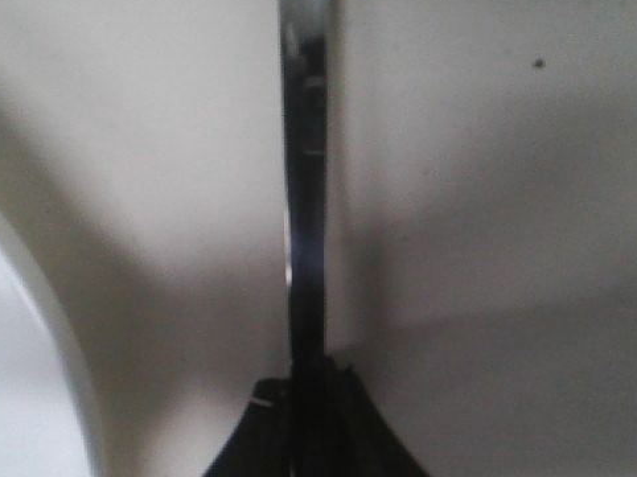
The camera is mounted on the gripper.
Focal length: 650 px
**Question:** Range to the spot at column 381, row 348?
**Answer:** 12.2 centimetres

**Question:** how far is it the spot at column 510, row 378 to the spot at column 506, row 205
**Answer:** 3.3 centimetres

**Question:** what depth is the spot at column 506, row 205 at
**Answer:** 11.4 centimetres

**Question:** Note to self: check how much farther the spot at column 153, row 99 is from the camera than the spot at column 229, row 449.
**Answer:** 2.6 centimetres

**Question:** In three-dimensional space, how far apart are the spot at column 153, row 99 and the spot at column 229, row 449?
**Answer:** 6.1 centimetres

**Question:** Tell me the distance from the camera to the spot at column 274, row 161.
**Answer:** 11.5 centimetres

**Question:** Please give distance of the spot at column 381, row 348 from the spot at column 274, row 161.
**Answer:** 4.0 centimetres

